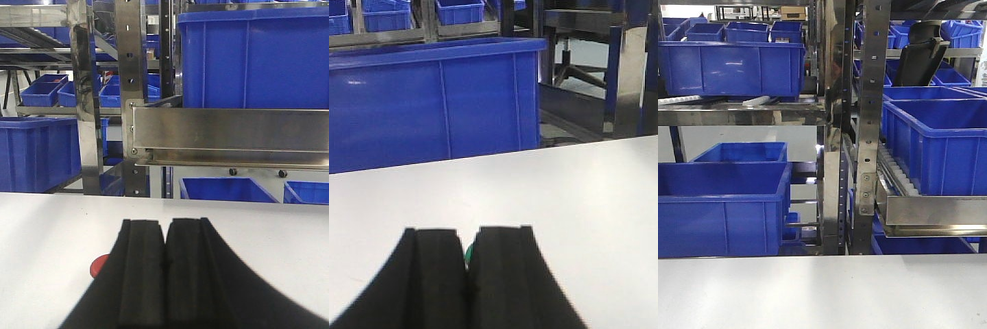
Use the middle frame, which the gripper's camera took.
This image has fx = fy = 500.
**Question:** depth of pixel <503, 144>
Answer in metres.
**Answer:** 0.697 metres

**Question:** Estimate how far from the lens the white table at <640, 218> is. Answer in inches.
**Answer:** 19.7 inches

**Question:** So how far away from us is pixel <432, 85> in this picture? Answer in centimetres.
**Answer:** 64.9 centimetres

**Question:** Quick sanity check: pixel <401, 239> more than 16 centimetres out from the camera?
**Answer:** No

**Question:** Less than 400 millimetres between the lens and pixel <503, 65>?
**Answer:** No

